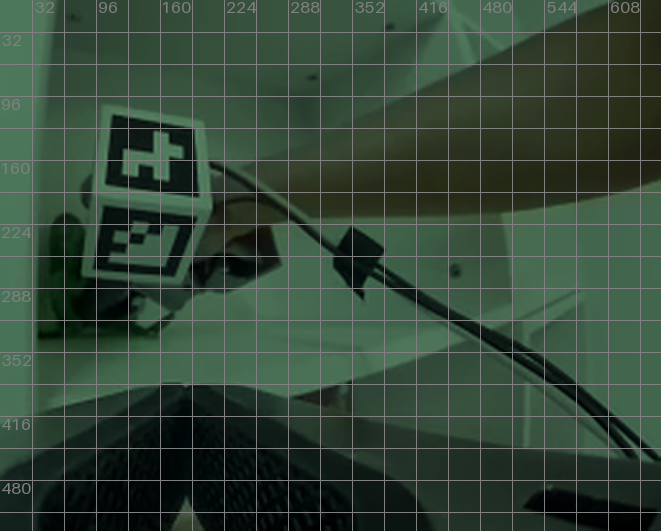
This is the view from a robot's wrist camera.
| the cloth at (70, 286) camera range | 10 in |
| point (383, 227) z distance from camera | 19 in |
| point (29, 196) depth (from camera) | 4 in |
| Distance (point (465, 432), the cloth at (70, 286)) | 17 in |
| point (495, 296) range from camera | 16 in |
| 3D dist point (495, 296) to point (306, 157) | 10 in |
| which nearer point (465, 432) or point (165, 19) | point (165, 19) |
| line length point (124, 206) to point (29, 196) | 3 in |
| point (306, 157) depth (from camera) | 9 in |
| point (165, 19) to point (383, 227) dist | 13 in |
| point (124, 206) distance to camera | 6 in |
